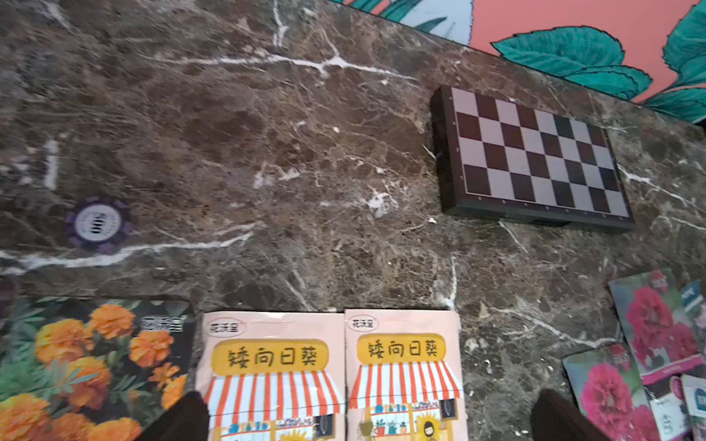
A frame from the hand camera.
quick q: point (341, 239) under 40 cm from the cam?
Answer: yes
depth from camera for the purple poker chip near (99, 224)
Answer: approximately 25.9 cm
How far would I have to move to get from the purple poker chip near (99, 224) to point (581, 197) in a straight line?
Answer: approximately 49.6 cm
How far is point (341, 239) from point (637, 370)?
Answer: approximately 37.7 cm
Less than 30 cm between the lens and point (489, 289)?
Answer: no
What distance is there between point (576, 352) and point (622, 307)?
Answer: approximately 9.9 cm
Point (55, 313) from point (489, 289), distance?
Answer: approximately 36.4 cm
